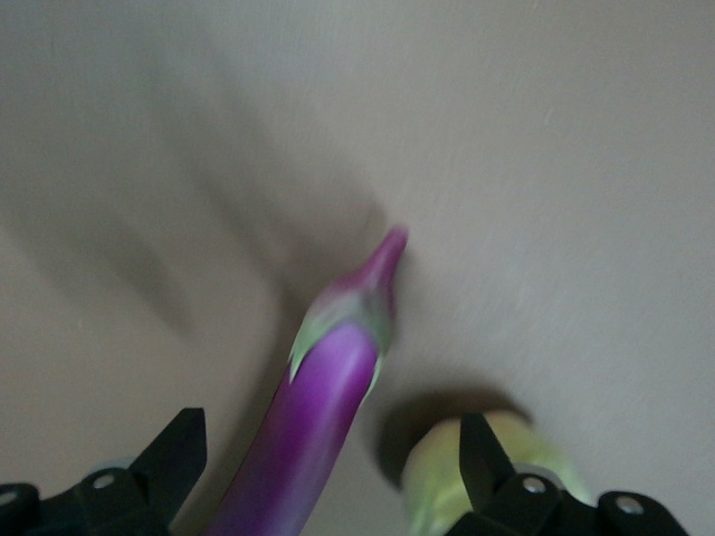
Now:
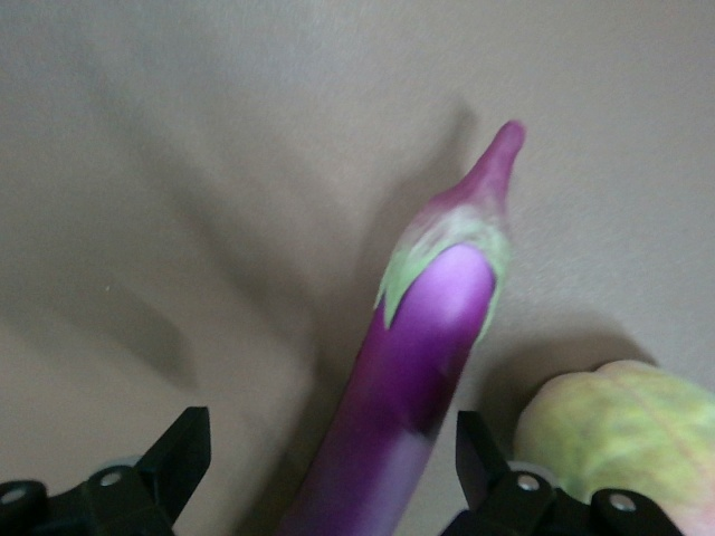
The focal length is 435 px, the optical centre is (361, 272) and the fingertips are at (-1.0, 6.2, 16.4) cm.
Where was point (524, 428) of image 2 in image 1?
[409, 462]
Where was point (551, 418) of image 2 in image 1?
[425, 458]
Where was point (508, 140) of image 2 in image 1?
[394, 240]
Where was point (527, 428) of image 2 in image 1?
[411, 463]
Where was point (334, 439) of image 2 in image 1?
[250, 461]
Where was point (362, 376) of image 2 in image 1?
[273, 416]
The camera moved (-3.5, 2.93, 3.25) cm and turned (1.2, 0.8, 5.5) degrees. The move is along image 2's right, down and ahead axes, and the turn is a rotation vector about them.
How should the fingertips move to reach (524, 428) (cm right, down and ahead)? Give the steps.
In image 1: (409, 462)
Lens distortion: small
With the camera's turn undone = (409, 462) rotated by (-1.2, -0.8, -5.5) degrees = (422, 467)
Parallax in x = 422 - 524 = -102 px
Pixels from centre = 422 - 361 = 61 px
Depth = (focal length · move right - pixels from centre · move ahead) / parallax = (435 · (-3.5) - 61 · 3.25) / (-102) = (-1522.5 - 198.25) / (-102) = -1720.75 / (-102) = 16.9 cm
Right of the camera = (x - centre x) · depth / focal length = (524 - 361) · 16.9 / 435 = 6.3 cm
Down from the camera = (y - centre y) · depth / focal length = (428 - 272) · 16.9 / 435 = 6.1 cm
From the fingertips = (right, down, depth) - fingertips = (6.3, 6.1, 16.9) - (-1.0, 6.2, 16.4) = (7.3, -0.1, 0.5) cm
Between the fingers? no
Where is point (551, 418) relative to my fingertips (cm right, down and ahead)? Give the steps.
In image 1: (425, 458)
Lens distortion: small
With the camera's turn undone = (425, 458) rotated by (-1.2, -0.8, -5.5) degrees = (437, 462)
Parallax in x = 437 - 551 = -114 px
Pixels from centre = 437 - 361 = 76 px
Depth = (focal length · move right - pixels from centre · move ahead) / parallax = (435 · (-3.5) - 76 · 3.25) / (-114) = (-1522.5 - 247) / (-114) = -1769.5 / (-114) = 15.5 cm
Right of the camera = (x - centre x) · depth / focal length = (551 - 361) · 15.5 / 435 = 6.8 cm
Down from the camera = (y - centre y) · depth / focal length = (418 - 272) · 15.5 / 435 = 5.2 cm
From the fingertips = (right, down, depth) - fingertips = (6.8, 5.2, 15.5) - (-1.0, 6.2, 16.4) = (7.8, -1.0, -0.9) cm
Between the fingers? no
